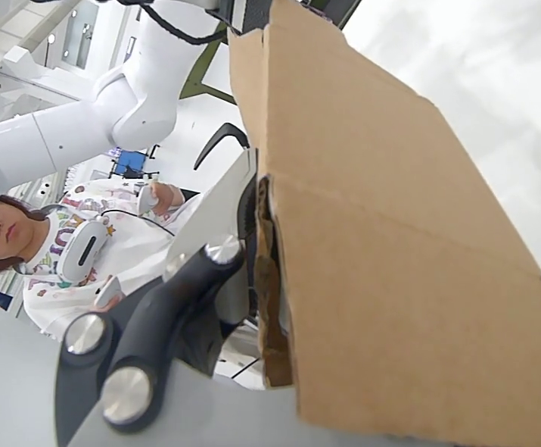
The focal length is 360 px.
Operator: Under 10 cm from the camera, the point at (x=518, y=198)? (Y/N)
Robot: N
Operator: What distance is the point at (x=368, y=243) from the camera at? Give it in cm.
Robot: I'd estimate 7.2 cm.
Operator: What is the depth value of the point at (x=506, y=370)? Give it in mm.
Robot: Around 72 mm.
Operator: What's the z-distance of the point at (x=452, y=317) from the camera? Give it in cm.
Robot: 7.2 cm or so.
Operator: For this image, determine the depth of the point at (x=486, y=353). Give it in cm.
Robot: Around 7.2 cm.
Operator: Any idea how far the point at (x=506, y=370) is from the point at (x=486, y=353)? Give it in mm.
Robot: Around 5 mm, point to point.
